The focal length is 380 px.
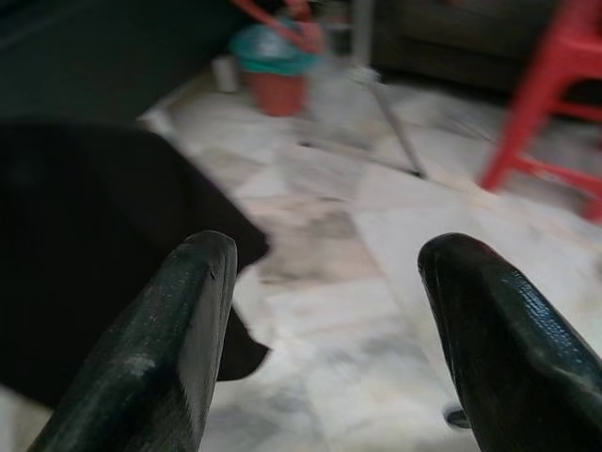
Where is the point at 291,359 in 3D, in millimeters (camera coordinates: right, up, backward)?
(-28, -294, -858)

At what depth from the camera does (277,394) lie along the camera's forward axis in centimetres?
82.0

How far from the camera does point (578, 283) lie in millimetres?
901

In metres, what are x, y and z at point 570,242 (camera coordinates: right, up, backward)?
(0.684, -0.036, -0.973)

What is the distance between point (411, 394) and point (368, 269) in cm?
30.1

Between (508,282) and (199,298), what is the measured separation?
5.5 cm

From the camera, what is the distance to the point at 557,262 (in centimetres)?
94.0

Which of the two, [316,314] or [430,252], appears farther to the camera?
[316,314]

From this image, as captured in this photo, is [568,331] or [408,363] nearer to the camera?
[568,331]

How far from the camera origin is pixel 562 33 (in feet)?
2.819

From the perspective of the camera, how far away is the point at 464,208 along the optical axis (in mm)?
1070

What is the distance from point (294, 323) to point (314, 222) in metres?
0.299

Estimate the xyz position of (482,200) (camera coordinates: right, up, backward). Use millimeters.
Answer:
(509, 81, -1085)

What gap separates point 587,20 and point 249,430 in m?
1.179

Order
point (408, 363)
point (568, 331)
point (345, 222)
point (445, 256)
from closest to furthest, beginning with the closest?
point (568, 331) → point (445, 256) → point (408, 363) → point (345, 222)

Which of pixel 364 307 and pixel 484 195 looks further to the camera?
pixel 484 195

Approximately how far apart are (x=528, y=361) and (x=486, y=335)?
0.034 feet

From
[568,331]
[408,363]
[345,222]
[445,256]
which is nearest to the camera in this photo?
[568,331]

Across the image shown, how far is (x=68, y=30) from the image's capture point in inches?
33.86

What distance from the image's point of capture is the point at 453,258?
8.5cm

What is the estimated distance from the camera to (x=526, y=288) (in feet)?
0.222

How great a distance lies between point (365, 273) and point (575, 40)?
703 mm

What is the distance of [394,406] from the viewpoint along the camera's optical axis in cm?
80.6
